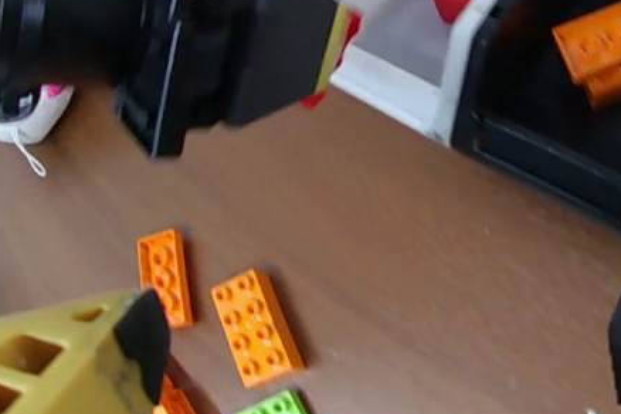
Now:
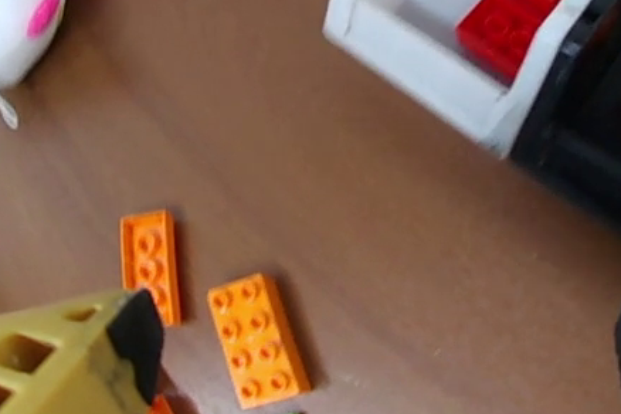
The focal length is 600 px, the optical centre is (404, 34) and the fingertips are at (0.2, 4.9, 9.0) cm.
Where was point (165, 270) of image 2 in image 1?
[176, 278]
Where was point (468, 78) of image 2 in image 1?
[412, 82]
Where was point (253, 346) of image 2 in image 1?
[250, 330]
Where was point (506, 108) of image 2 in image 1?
[440, 101]
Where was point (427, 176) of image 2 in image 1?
[391, 172]
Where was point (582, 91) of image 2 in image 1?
[505, 80]
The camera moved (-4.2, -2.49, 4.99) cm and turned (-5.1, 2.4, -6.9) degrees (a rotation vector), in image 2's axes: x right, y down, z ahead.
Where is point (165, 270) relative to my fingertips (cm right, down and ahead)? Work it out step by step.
Same point in image 1: (176, 278)
Lens distortion: small
Corrected for the turn = (176, 278) rotated by (5.1, -2.4, 6.9) degrees = (130, 192)
Shift in y = 192 - 270 = -78 px
Pixels from centre = 192 - 34 = 158 px
Depth = (focal length * move down - pixels from centre * move ahead) / shift = (600 * (-2.49) - 158 * 4.99) / (-78) = (-1494 - 788.42) / (-78) = -2282.42 / (-78) = 29.3 cm
Right of the camera ~ -13.3 cm
Down from the camera ~ 13.1 cm
Offset = (right, down, depth) - fingertips = (-13.3, 13.1, 29.3) - (0.2, 4.9, 9.0) = (-13.5, 8.2, 20.3) cm
Between the fingers? no
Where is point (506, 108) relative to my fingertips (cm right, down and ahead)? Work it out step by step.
Same point in image 1: (440, 101)
Lens distortion: small
Corrected for the turn = (440, 101) rotated by (5.1, -2.4, 6.9) degrees = (410, 50)
Shift in x = 410 - 506 = -96 px
Pixels from centre = 410 - 404 = 6 px
Depth = (focal length * move right - pixels from centre * move ahead) / shift = (600 * (-4.2) - 6 * 4.99) / (-96) = (-2520 - 29.94) / (-96) = -2549.94 / (-96) = 26.6 cm
Right of the camera = (x - centre x) * depth / focal length = (506 - 404) * 26.6 / 600 = 4.5 cm
Down from the camera = (y - centre y) * depth / focal length = (108 - 34) * 26.6 / 600 = 3.3 cm
Offset = (right, down, depth) - fingertips = (4.5, 3.3, 26.6) - (0.2, 4.9, 9.0) = (4.3, -1.6, 17.6) cm
Between the fingers? no
